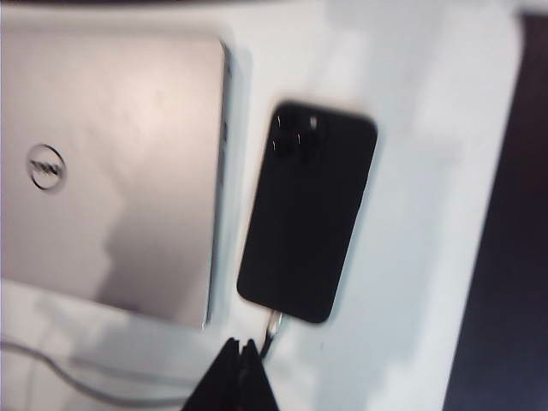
The phone at <309, 214> — how wide is it in reality? Roughly is fine.
Answer: I'd put it at 8 cm.
Determine the length of the phone at <309, 214>. Roughly is fine.
Answer: 16 cm or so.
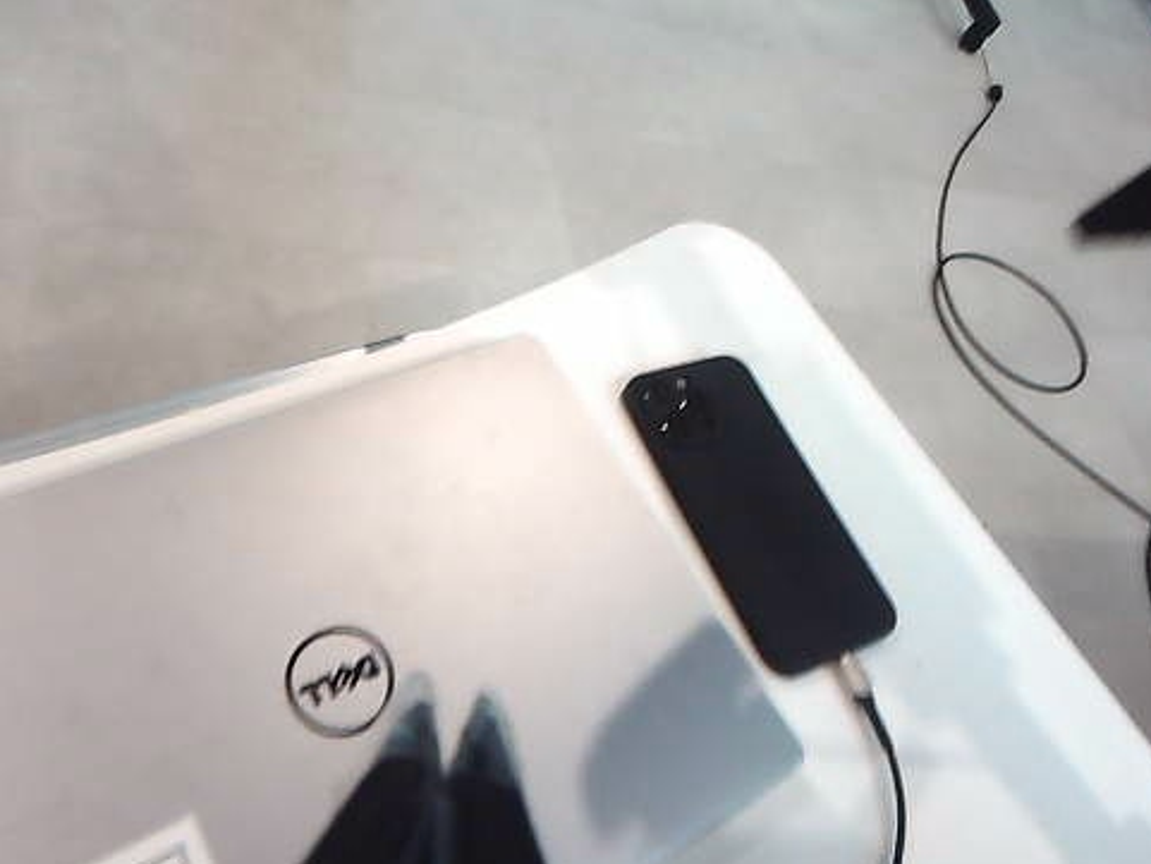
Determine the length of the black phone at <754, 510>. Roughly is fine.
Answer: 16 cm or so.
